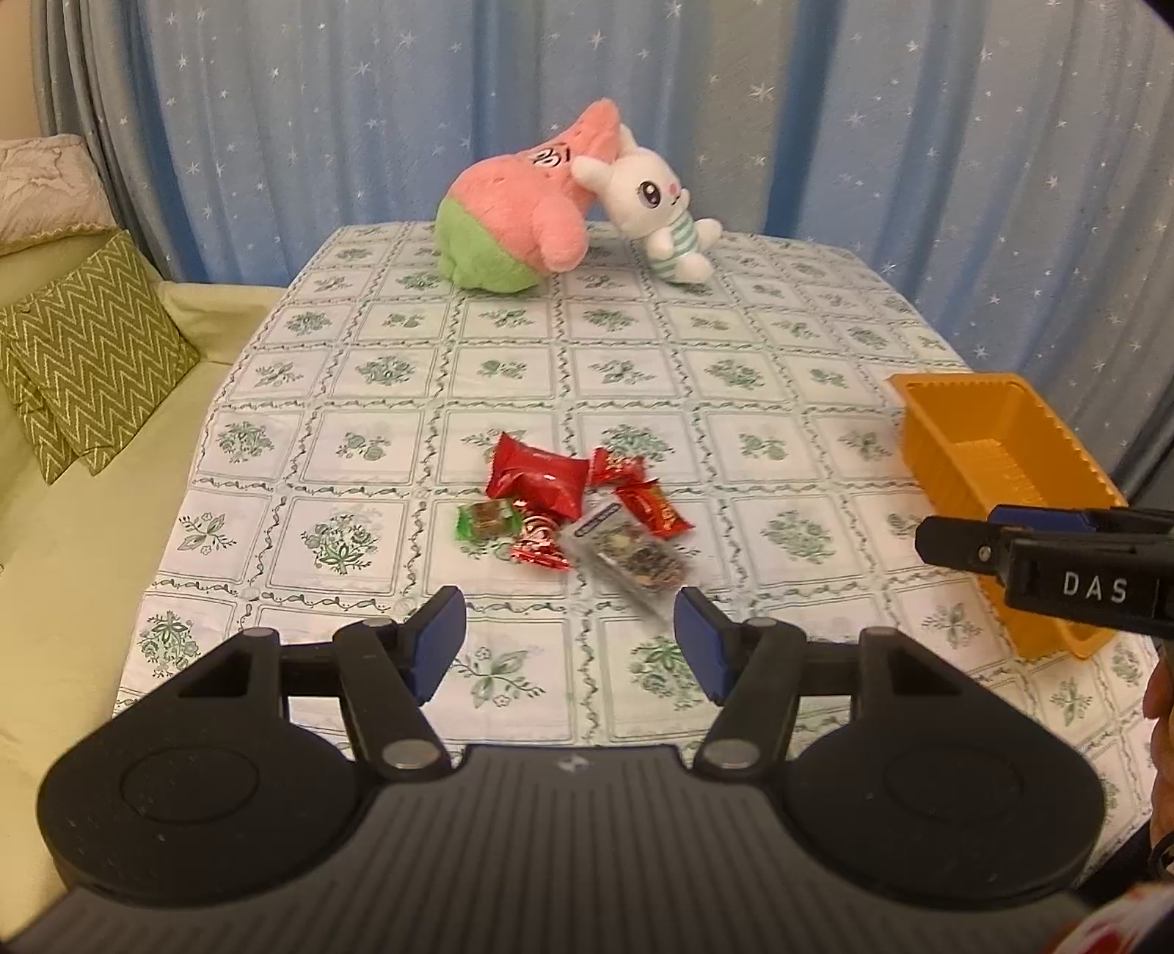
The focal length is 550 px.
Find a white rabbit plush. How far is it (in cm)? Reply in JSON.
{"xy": [646, 203], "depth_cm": 51.2}
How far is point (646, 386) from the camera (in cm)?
45.2
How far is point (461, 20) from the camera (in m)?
0.651
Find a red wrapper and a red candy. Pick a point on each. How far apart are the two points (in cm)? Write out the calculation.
Red wrapper: at (552, 481), depth ≈ 34.5 cm
Red candy: at (609, 468), depth ≈ 36.9 cm
Offset across the image ≈ 3.8 cm
Depth offset = 36.9 − 34.5 = 2.4 cm
Distance = √(offset across the image² + depth offset²) = √(3.8² + 2.4²) = 4.5 cm
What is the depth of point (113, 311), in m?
0.775
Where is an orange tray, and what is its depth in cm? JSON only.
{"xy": [984, 442], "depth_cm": 44.0}
